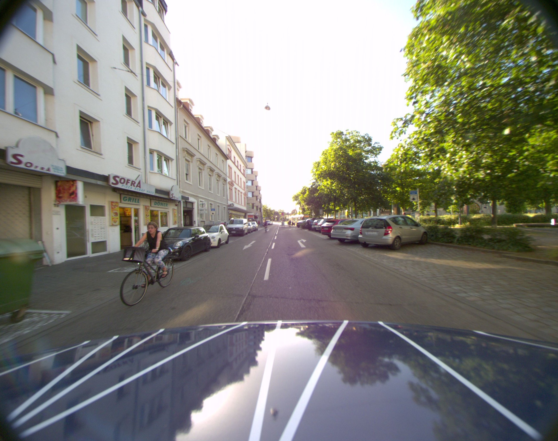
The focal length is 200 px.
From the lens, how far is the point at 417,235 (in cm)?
964

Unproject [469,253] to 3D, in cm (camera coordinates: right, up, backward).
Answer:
(769, -125, -794)

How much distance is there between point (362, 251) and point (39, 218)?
13.3 m

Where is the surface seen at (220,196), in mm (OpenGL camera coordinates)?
(-8387, 3655, -27384)

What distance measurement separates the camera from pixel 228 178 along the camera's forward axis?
32.3 m

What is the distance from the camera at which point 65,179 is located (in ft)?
22.6

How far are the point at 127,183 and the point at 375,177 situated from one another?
1842 cm

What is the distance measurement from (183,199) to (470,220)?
1129 inches

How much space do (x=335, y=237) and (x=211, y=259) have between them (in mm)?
6927

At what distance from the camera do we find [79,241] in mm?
9716

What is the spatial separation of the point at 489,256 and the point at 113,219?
53.6 ft

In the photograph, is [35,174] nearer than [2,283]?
No

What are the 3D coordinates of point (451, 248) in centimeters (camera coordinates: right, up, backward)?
(792, -118, -908)

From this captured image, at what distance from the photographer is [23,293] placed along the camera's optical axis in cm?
338

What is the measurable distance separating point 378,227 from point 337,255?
3.11 meters

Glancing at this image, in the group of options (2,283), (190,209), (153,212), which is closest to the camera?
(2,283)

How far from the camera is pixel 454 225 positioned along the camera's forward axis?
22577 mm

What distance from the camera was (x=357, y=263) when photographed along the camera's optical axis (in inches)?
297

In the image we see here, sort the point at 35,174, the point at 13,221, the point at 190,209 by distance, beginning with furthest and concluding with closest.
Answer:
the point at 190,209, the point at 13,221, the point at 35,174

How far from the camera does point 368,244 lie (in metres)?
9.17

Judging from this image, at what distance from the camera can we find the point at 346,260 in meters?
8.18

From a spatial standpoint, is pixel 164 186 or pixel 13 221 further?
pixel 164 186

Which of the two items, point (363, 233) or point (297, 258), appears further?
point (363, 233)
